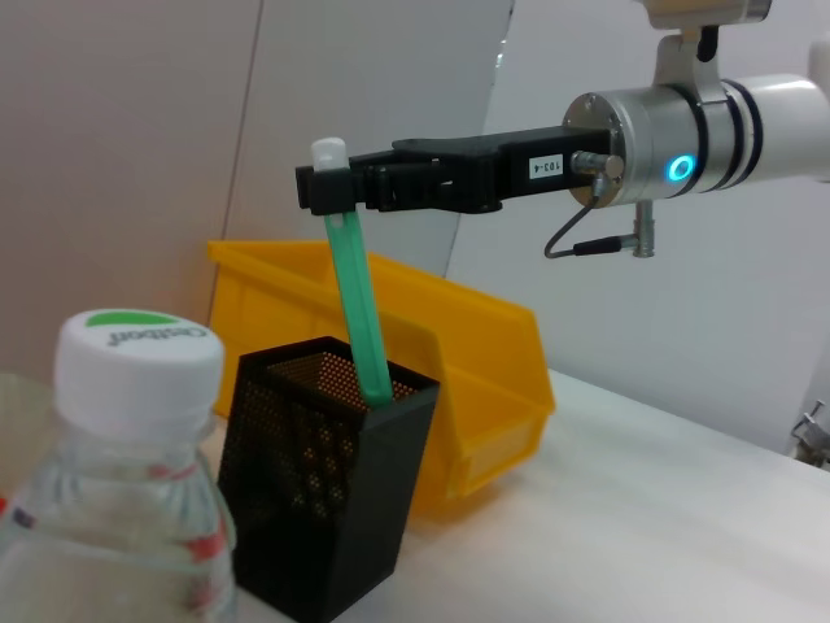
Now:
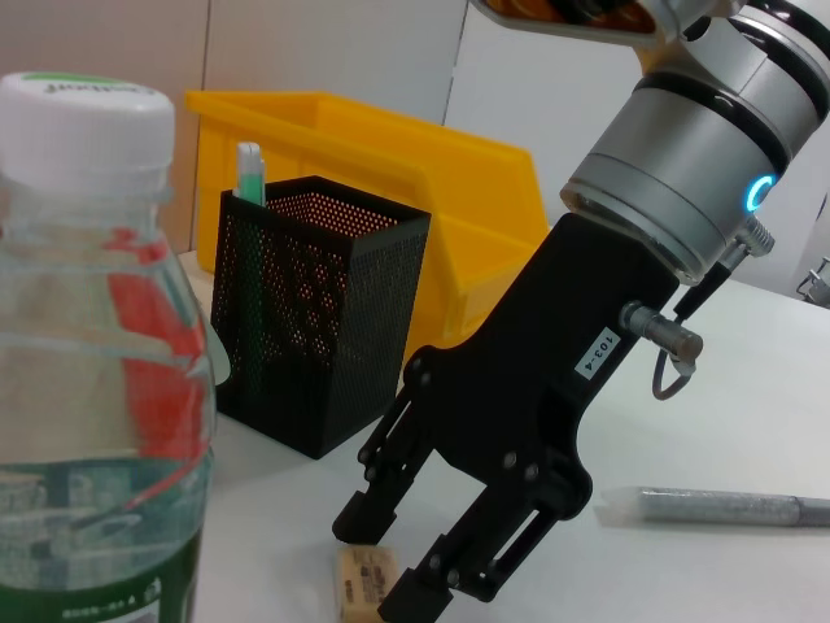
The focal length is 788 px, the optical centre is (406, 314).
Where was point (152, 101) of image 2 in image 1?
[204, 346]
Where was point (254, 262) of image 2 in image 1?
[266, 426]
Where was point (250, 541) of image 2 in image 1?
out of view
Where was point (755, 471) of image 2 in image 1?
out of view
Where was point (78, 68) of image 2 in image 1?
[108, 221]
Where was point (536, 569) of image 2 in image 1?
out of view
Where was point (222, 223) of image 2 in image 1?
[237, 387]
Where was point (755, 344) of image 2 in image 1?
[754, 506]
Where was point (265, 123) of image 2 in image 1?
[282, 278]
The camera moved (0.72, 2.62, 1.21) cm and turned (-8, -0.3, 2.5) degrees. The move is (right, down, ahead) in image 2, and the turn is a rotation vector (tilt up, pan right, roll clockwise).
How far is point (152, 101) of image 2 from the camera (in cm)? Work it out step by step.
Same point in image 1: (204, 346)
Lens distortion: small
Without the rotation = (204, 346) rotated by (8, 0.3, -2.5) degrees = (207, 245)
Shift in y = 245 − 101 = 144 px
Pixels from centre = 245 − 314 = -69 px
Depth = (focal length × move down − pixels from centre × move ahead) / shift = (788 × 2.62 − (-69) × 1.21) / 144 = (2064.56 − (-83.49)) / 144 = 2148.05 / 144 = 14.9 cm
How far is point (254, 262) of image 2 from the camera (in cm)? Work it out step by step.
Same point in image 1: (266, 426)
Lens distortion: small
Without the rotation = (266, 426) rotated by (8, 0.3, -2.5) degrees = (274, 321)
Shift in y = 321 − 262 = 59 px
Pixels from centre = 321 − 314 = 7 px
Depth = (focal length × move down − pixels from centre × move ahead) / shift = (788 × 2.62 − 7 × 1.21) / 59 = (2064.56 − 8.47) / 59 = 2056.09 / 59 = 34.8 cm
